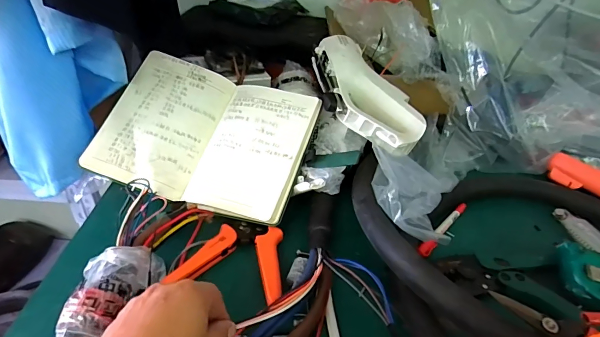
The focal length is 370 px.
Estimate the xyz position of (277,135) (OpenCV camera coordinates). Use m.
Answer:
(-0.032, -0.046, 0.524)

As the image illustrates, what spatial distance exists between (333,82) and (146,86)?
0.913 ft

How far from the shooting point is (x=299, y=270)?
0.415 meters

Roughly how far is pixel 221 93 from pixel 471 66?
37.5cm

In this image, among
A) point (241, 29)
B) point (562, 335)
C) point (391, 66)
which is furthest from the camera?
point (241, 29)

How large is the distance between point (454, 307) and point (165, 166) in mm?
391

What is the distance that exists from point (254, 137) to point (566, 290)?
0.419 meters

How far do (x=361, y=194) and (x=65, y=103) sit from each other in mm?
408

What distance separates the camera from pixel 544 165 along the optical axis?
24.01 inches

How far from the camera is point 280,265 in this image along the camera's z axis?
1.434 ft

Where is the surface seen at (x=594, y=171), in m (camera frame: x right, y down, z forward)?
(0.423, 0.005, 0.535)

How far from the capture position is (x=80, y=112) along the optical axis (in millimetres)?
514

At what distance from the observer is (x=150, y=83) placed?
0.557 metres

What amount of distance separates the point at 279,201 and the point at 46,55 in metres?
0.340

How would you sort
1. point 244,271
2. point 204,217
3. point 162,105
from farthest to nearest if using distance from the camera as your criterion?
point 162,105, point 204,217, point 244,271

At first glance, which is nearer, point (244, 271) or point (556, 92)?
point (244, 271)

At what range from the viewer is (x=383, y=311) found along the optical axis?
1.067 feet

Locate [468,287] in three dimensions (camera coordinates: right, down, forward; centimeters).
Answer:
(18.7, 13.3, 41.5)

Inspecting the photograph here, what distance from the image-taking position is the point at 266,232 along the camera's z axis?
46.7cm

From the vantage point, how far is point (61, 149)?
0.518 metres

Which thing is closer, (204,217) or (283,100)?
(204,217)

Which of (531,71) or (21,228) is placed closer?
(531,71)

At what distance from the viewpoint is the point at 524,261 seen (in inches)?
17.99
